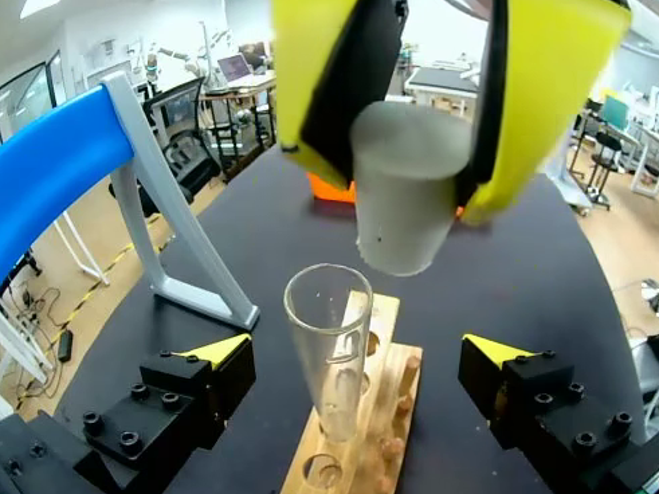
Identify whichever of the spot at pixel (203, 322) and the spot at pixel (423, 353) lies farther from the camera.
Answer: the spot at pixel (203, 322)
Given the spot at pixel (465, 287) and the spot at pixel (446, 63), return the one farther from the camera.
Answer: the spot at pixel (446, 63)
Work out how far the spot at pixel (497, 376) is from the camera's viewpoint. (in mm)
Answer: 69 mm
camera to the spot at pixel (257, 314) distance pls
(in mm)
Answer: 303 mm
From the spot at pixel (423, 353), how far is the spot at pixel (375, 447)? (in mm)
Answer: 106 mm
